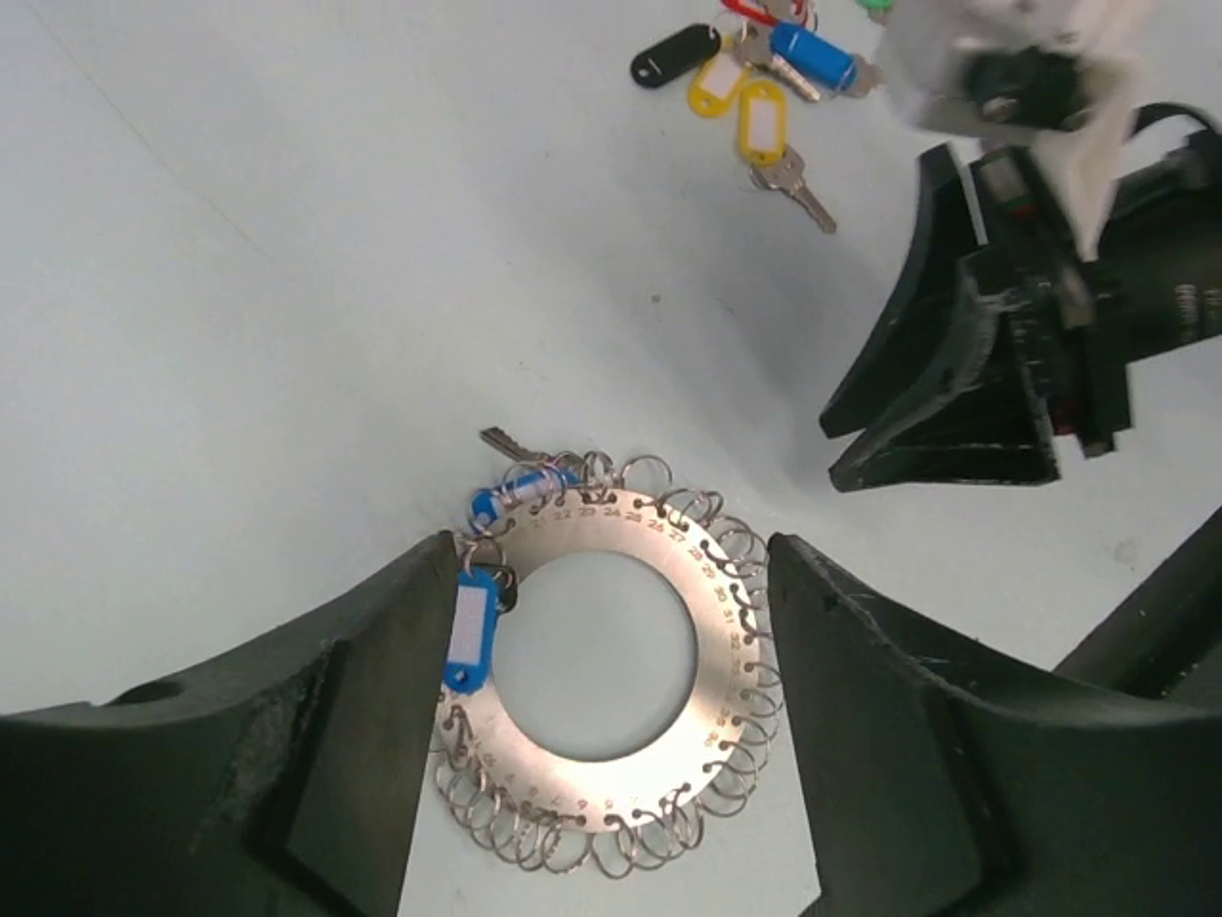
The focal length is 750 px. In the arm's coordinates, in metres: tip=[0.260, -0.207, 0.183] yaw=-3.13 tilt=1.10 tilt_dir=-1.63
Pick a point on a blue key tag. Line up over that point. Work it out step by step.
Blue key tag: at (468, 660)
Spot straight below the gripper: (562, 593)
Error right in the image: about -0.037 m
Error up in the image: about -0.027 m
Image right, in the arm's axes = (cos(yaw), sin(yaw)) = (cos(-3.13), sin(-3.13)) = (-1.000, -0.012)
Image up, in the arm's axes = (-sin(yaw), cos(yaw)) = (0.012, -1.000)
Move = error right * image right + error up * image up = -0.037 * (-1.000, -0.012) + (-0.027) * (0.012, -1.000) = (0.037, 0.027) m
New position = tip + move = (0.260, -0.207) + (0.037, 0.027) = (0.297, -0.180) m
Length of the move = sqrt(0.037^2 + 0.027^2) = 0.046 m
Already lined up (within 0.02 m)? 0.046 >= 0.02, so no
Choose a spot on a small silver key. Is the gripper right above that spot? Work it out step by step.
Small silver key: at (783, 176)
Spot straight below the gripper: (562, 593)
Error right in the image: about 0.107 m
Error up in the image: about 0.201 m
Image right, in the arm's axes = (cos(yaw), sin(yaw)) = (cos(-3.13), sin(-3.13)) = (-1.000, -0.012)
Image up, in the arm's axes = (-sin(yaw), cos(yaw)) = (0.012, -1.000)
Move = error right * image right + error up * image up = 0.107 * (-1.000, -0.012) + 0.201 * (0.012, -1.000) = (-0.105, -0.202) m
New position = tip + move = (0.260, -0.207) + (-0.105, -0.202) = (0.155, -0.409) m
Length of the move = sqrt((-0.105)^2 + (-0.202)^2) = 0.228 m
Lined up (within 0.02 m)? 0.228 >= 0.02, so no
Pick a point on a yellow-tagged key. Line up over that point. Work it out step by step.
Yellow-tagged key: at (760, 113)
Spot straight below the gripper: (562, 593)
Error right in the image: about 0.097 m
Error up in the image: about 0.233 m
Image right, in the arm's axes = (cos(yaw), sin(yaw)) = (cos(-3.13), sin(-3.13)) = (-1.000, -0.012)
Image up, in the arm's axes = (-sin(yaw), cos(yaw)) = (0.012, -1.000)
Move = error right * image right + error up * image up = 0.097 * (-1.000, -0.012) + 0.233 * (0.012, -1.000) = (-0.094, -0.234) m
New position = tip + move = (0.260, -0.207) + (-0.094, -0.234) = (0.166, -0.441) m
Length of the move = sqrt((-0.094)^2 + (-0.234)^2) = 0.252 m
Already lined up (within 0.02 m)? 0.252 >= 0.02, so no
